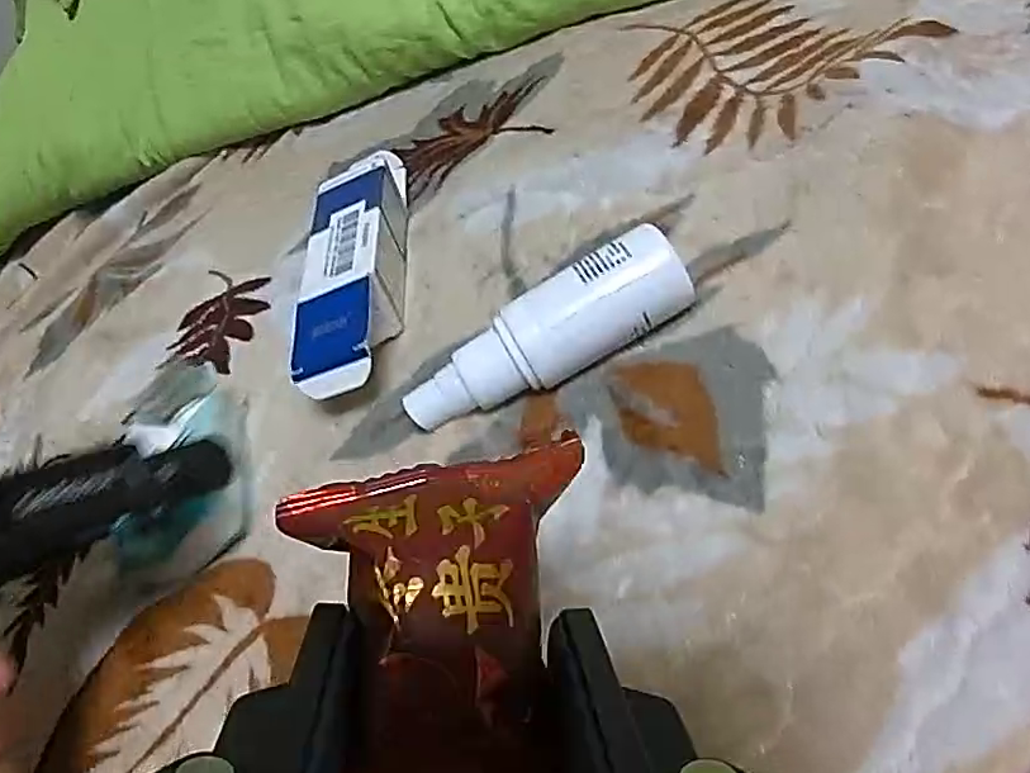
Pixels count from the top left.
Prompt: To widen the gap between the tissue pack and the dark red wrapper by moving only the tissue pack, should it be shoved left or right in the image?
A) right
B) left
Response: B)

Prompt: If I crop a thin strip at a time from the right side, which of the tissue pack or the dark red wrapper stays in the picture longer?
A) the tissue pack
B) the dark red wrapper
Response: A)

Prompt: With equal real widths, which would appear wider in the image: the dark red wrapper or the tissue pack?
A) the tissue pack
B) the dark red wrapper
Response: B)

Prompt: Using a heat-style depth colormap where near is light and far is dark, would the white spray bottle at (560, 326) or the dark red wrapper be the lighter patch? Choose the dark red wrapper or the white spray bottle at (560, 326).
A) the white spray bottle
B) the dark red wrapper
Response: B)

